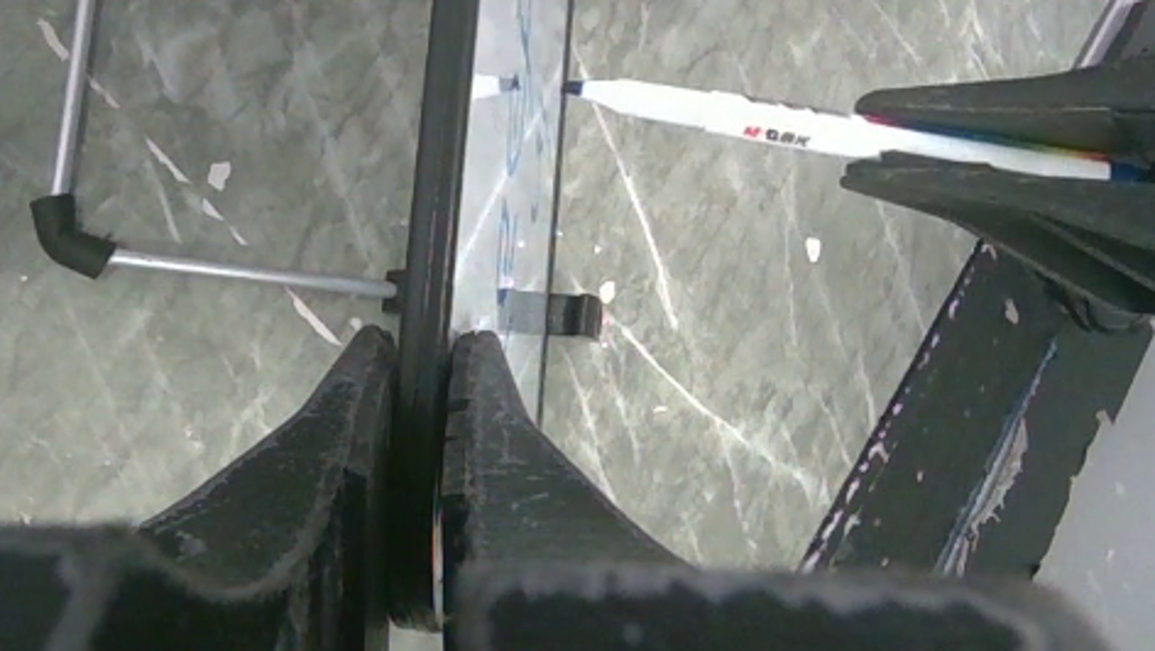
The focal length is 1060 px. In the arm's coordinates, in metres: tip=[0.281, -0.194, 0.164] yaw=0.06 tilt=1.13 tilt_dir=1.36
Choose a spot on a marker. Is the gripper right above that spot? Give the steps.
Marker: pixel (723, 113)
Spot straight below the gripper: (156, 374)
Offset right in the image ≈ 0.092 m
Offset up in the image ≈ 0.058 m
Image right, in the arm's axes = (cos(yaw), sin(yaw)) = (cos(0.06), sin(0.06)) = (0.998, 0.060)
Image up, in the arm's axes = (-sin(yaw), cos(yaw)) = (-0.060, 0.998)
Move = offset right × image right + offset up × image up = 0.092 × (0.998, 0.060) + 0.058 × (-0.060, 0.998) = (0.088, 0.063) m
Goal = tip + move = (0.281, -0.194) + (0.088, 0.063) = (0.369, -0.131) m
Length of the move = √(0.088² + 0.063²) = 0.108 m
Lined up (within 0.02 m)? 0.108 ≥ 0.02, so no
